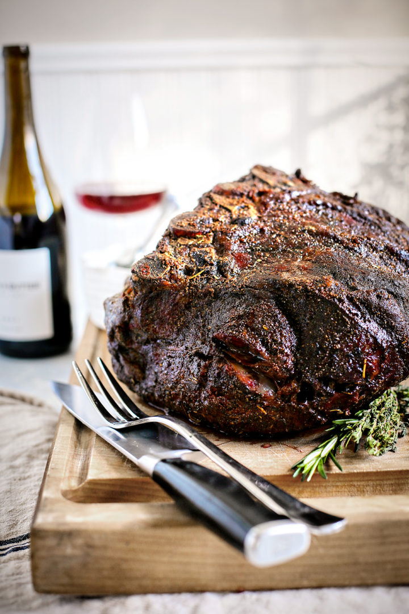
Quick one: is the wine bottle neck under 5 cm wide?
yes
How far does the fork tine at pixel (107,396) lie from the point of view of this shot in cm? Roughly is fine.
72
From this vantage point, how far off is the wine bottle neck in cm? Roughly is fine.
101
